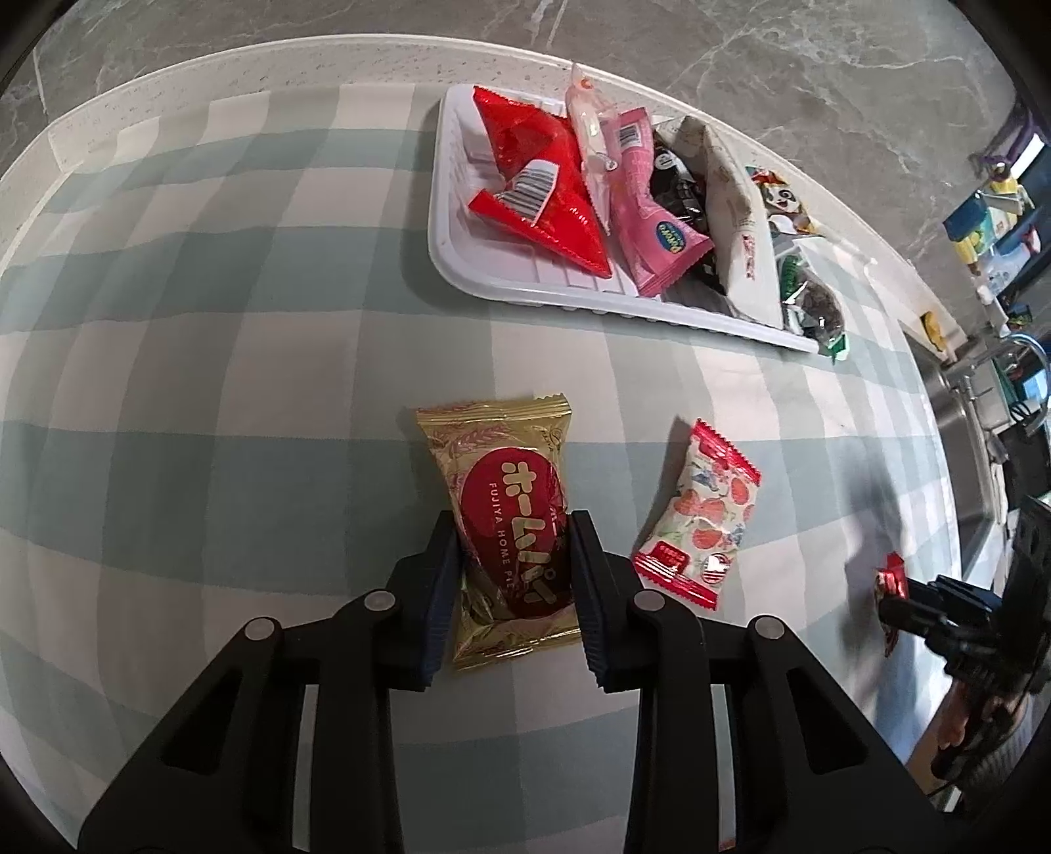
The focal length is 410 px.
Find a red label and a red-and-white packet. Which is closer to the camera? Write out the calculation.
Red label: at (512, 502), depth ≈ 11.4 cm
Red-and-white packet: at (688, 552), depth ≈ 14.4 cm
Comparison: 11.4 < 14.4
Closer to the camera: red label
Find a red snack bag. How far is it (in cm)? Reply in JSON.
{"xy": [545, 205], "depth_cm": 15.9}
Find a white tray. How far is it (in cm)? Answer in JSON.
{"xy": [498, 265], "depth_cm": 18.0}
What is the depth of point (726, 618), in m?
0.14
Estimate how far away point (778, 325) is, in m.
0.18
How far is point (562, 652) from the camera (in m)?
0.12
